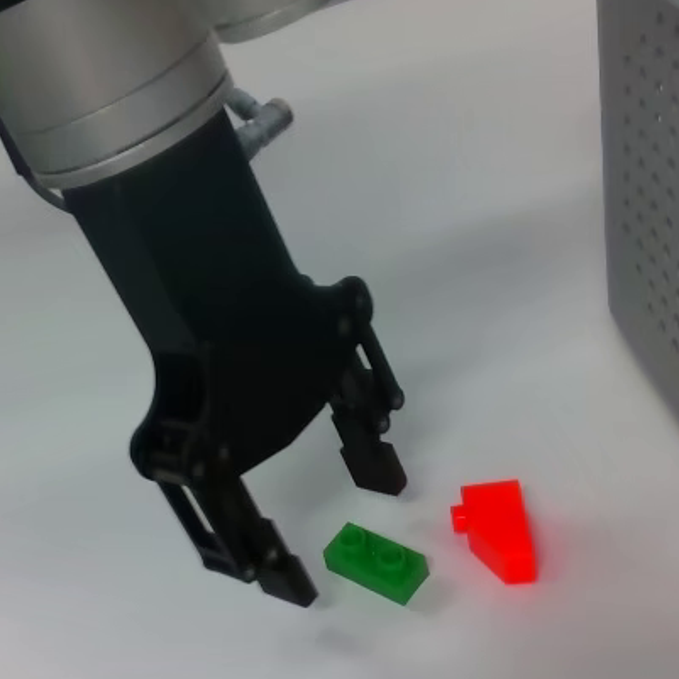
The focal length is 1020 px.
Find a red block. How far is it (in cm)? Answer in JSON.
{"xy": [496, 529], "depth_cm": 32.7}
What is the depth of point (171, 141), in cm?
24.3
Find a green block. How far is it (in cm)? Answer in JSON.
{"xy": [376, 563], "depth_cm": 33.5}
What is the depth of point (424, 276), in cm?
45.8
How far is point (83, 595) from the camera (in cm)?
36.9
